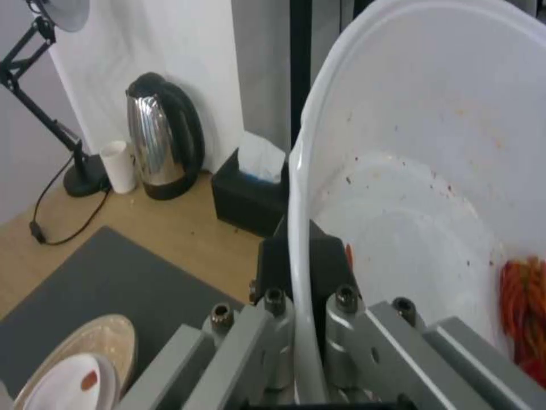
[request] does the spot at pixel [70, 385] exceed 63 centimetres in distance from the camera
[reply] no
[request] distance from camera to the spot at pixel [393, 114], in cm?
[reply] 18.3 centimetres
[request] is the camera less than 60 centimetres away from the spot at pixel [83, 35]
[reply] no
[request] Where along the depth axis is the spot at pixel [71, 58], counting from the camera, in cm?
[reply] 97.6 centimetres
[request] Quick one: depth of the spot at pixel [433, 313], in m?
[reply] 0.182 metres
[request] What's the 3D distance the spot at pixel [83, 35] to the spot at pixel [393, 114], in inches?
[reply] 41.2 inches
